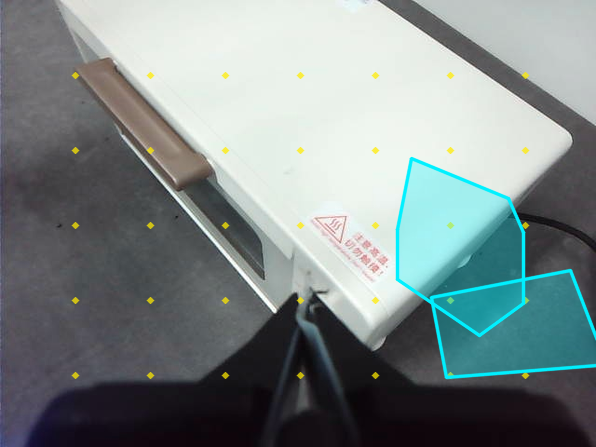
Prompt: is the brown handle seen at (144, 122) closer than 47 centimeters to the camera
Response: yep

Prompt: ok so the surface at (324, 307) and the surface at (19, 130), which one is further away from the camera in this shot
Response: Between the surface at (324, 307) and the surface at (19, 130), the greater distance from the camera belongs to the surface at (19, 130).

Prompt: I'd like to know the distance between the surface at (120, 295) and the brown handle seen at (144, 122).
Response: The brown handle seen at (144, 122) lies at a distance from the surface at (120, 295) of about 20.8 centimeters.

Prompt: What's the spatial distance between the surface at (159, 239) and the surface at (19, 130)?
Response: Measured in 3D, the distance from the surface at (159, 239) to the surface at (19, 130) is 23.8 centimeters.

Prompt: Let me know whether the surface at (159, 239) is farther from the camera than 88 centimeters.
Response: nope

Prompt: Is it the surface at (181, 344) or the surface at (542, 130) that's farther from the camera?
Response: Between the surface at (181, 344) and the surface at (542, 130), the more distant from the lens is the surface at (181, 344).

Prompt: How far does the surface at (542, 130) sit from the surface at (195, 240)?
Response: The distance separating the surface at (195, 240) and the surface at (542, 130) is roughly 33.2 centimeters.

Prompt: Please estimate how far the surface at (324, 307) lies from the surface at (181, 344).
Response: From the surface at (324, 307) to the surface at (181, 344) it is 32.0 centimeters.

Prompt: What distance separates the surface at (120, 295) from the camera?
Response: Along the camera's viewing axis, the surface at (120, 295) is 41.4 centimeters out.

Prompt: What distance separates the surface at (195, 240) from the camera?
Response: The surface at (195, 240) sits 44.8 centimeters from the camera.

